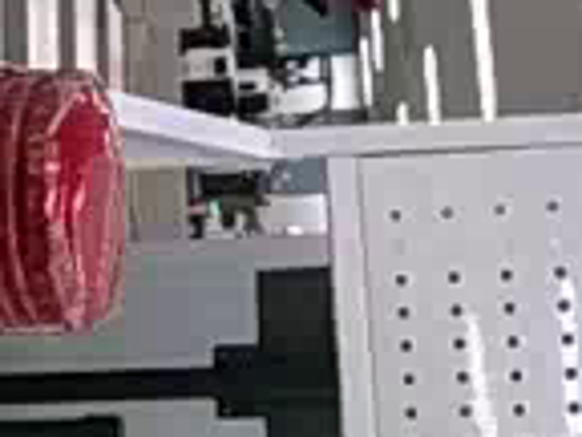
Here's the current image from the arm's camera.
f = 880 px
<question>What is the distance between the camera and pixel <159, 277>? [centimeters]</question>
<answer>217.6</answer>
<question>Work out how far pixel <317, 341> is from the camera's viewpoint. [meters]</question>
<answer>1.408</answer>
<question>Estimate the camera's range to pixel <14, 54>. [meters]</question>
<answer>3.870</answer>
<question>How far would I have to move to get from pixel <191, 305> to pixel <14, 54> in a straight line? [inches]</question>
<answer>87.1</answer>
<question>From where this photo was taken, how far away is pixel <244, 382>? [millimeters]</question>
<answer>1345</answer>
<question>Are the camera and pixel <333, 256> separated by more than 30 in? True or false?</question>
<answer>false</answer>
